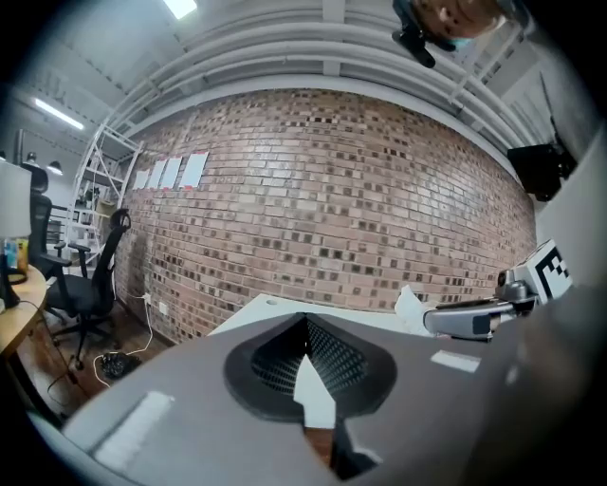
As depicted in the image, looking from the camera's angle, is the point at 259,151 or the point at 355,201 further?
the point at 259,151

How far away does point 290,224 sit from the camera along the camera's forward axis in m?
0.783

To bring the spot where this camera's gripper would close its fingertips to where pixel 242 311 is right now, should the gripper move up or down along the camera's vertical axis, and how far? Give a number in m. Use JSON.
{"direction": "down", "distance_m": 0.222}

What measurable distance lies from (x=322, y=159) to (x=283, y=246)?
574 millimetres

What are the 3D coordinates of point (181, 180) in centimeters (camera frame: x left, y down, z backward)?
(95.0, -48.1, -87.8)

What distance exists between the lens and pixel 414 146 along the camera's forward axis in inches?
29.89

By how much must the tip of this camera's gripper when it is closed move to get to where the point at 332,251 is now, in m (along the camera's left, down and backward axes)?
(-0.154, -0.003, -0.645)

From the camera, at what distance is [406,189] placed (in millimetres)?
745

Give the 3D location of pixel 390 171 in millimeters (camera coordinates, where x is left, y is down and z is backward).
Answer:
(-552, -442, -761)

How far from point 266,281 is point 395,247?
0.749 metres

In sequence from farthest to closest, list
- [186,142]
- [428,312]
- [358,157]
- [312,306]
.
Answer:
[186,142], [358,157], [312,306], [428,312]

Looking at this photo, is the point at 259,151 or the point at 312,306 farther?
the point at 259,151

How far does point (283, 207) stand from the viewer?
79.3 cm

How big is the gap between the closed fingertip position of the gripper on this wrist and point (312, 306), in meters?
0.667

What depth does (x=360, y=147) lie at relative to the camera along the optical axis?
2.584 feet

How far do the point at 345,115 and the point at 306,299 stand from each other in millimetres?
1272

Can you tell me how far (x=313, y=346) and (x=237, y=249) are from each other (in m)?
0.806

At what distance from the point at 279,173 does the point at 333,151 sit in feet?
1.202

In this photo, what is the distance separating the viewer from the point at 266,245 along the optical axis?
2.575 feet

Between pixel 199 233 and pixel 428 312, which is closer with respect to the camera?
pixel 428 312

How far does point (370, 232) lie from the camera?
746 mm

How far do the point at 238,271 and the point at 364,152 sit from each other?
107.0 centimetres

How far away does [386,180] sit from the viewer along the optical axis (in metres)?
0.759

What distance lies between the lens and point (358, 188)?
76.8cm

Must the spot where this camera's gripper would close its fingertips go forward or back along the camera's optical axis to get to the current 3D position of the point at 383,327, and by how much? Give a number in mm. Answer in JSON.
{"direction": "forward", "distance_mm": 425}

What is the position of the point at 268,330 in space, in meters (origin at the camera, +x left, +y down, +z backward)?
(0.021, 0.055, -0.079)

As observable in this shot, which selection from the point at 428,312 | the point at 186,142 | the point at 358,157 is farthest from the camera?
the point at 186,142
